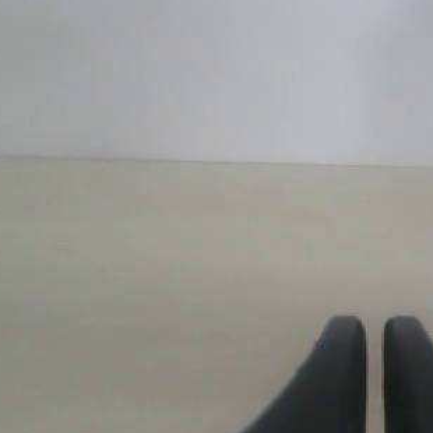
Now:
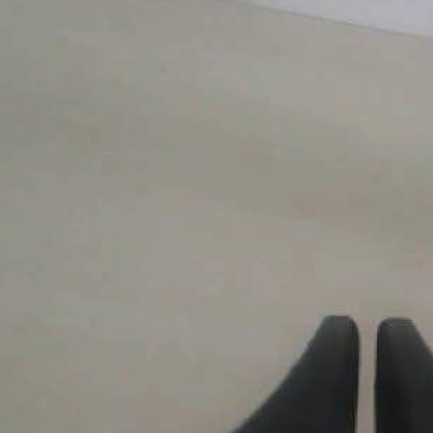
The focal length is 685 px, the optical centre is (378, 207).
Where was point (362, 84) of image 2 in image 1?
[282, 225]
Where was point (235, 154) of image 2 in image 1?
[152, 329]
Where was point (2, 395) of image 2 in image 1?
out of view
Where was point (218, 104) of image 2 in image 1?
[132, 273]
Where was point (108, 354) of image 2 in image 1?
out of view
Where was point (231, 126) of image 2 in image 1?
[147, 296]
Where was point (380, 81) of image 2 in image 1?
[300, 219]
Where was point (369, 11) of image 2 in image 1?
[282, 147]
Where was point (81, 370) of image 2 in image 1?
out of view
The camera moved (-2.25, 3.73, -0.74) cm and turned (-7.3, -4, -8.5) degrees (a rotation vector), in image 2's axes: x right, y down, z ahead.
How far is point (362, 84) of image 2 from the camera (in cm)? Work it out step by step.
In image 1: (282, 225)
Lens distortion: small
With the camera's turn undone = (282, 225) rotated by (7.3, 4, 8.5) degrees = (335, 127)
Shift in y = 127 - 84 = 43 px
Pixels from centre = 127 - 207 = -80 px
Depth = (focal length × move down - pixels from centre × move ahead) / shift = (685 × 3.73 - (-80) × (-0.74)) / 43 = (2555.05 - 59.2) / 43 = 2495.85 / 43 = 58.0 cm
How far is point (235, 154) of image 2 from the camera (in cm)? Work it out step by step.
In image 1: (152, 329)
Lens distortion: small
With the camera's turn undone = (152, 329) rotated by (7.3, 4, 8.5) degrees = (197, 209)
Shift in y = 209 - 154 = 55 px
Pixels from centre = 209 - 207 = 2 px
Depth = (focal length × move down - pixels from centre × move ahead) / shift = (685 × 3.73 - 2 × (-0.74)) / 55 = (2555.05 - (-1.48)) / 55 = 2556.53 / 55 = 46.5 cm
